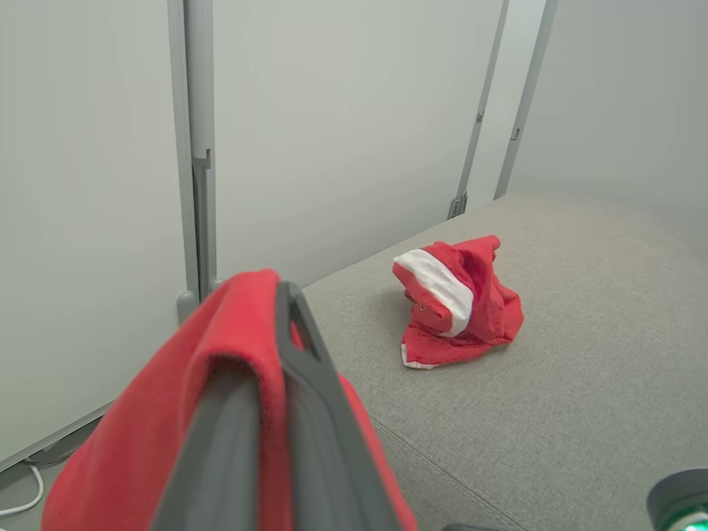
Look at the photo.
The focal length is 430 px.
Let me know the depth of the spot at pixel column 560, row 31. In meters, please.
Approx. 1.262 meters
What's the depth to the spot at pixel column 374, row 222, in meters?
Approx. 1.221 meters
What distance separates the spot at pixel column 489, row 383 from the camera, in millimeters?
Approx. 462 millimeters
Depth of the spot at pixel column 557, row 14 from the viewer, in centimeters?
Approx. 125.4 centimeters
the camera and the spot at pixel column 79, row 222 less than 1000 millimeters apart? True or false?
True
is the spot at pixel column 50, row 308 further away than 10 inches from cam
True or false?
True
